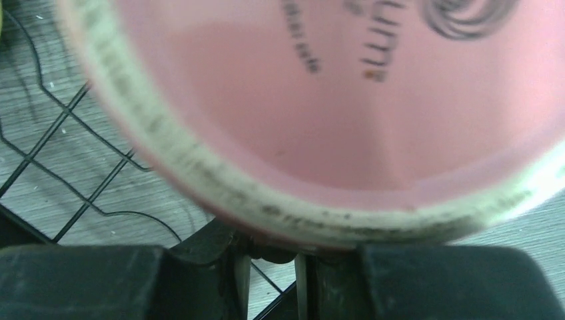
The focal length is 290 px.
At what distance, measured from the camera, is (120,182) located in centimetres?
17.9

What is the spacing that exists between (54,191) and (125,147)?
5.6 cm

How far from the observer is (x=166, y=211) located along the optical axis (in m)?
0.18

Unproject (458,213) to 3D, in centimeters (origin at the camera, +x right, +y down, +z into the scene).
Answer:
(3.5, 1.0, 5.6)

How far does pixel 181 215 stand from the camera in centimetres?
18.4

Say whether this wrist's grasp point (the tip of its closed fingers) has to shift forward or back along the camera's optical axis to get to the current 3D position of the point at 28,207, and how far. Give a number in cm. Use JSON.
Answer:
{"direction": "forward", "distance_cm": 3.4}

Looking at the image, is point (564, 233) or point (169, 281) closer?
point (169, 281)

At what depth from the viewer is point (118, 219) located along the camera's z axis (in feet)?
0.61

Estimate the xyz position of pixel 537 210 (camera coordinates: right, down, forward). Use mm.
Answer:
(181, 33, 200)

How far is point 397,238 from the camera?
54mm

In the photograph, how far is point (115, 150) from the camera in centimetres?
17.2

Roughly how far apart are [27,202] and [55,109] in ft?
0.21

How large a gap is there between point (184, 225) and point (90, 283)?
162 millimetres

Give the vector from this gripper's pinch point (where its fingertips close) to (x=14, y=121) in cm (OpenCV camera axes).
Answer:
(-15.5, -4.3, 2.1)

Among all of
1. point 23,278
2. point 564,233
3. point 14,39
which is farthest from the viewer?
point 564,233

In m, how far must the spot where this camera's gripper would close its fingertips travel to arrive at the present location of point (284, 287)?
0.07

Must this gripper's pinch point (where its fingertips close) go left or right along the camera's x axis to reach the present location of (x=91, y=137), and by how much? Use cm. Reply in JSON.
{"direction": "left", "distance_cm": 11.1}

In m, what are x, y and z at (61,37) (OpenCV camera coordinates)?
(-0.123, -0.071, 0.161)

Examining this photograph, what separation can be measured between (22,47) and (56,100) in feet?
0.13

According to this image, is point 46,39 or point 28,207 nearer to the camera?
point 46,39

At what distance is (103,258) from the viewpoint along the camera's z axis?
1.29 inches

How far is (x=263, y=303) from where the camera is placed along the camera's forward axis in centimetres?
18.5

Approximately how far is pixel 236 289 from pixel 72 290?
58 millimetres

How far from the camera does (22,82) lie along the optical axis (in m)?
0.17

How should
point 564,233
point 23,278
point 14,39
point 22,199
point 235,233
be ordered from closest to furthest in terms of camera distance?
point 23,278, point 235,233, point 14,39, point 22,199, point 564,233

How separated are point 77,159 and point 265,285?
0.14 m
